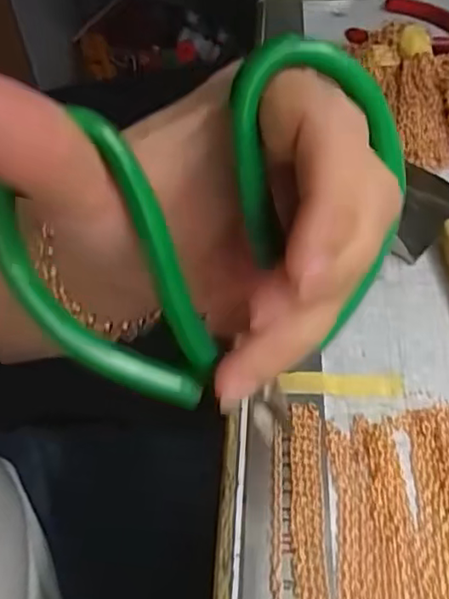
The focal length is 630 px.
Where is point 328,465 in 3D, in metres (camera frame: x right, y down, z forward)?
(0.038, 0.059, 0.222)

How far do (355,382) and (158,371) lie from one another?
0.323 ft

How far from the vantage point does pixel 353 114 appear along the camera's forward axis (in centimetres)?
14.6

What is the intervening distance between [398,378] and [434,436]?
2.8cm

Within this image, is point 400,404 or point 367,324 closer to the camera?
point 400,404

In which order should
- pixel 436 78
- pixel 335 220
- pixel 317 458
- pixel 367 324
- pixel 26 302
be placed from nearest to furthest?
pixel 335 220 → pixel 26 302 → pixel 317 458 → pixel 367 324 → pixel 436 78

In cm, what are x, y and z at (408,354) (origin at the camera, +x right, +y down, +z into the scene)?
(7.6, 2.2, 25.4)

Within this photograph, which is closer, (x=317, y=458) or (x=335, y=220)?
(x=335, y=220)

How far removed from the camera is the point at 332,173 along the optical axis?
0.144 metres

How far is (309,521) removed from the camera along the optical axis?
20.8 cm

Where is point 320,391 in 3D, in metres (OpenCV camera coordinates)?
(0.038, 0.036, 0.245)

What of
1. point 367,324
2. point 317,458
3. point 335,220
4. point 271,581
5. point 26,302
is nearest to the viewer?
point 335,220

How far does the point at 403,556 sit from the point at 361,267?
0.336ft

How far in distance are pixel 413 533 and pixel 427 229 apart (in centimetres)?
14.8

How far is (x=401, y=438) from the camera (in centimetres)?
22.8

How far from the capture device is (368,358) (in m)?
0.254

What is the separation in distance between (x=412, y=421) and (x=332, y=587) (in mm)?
68

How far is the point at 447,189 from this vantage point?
30.8cm

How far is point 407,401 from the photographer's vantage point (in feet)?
0.782

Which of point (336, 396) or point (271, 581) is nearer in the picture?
point (271, 581)

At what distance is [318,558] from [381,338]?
0.315 feet

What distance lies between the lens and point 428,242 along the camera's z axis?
0.954ft

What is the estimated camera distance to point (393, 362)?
0.828 feet
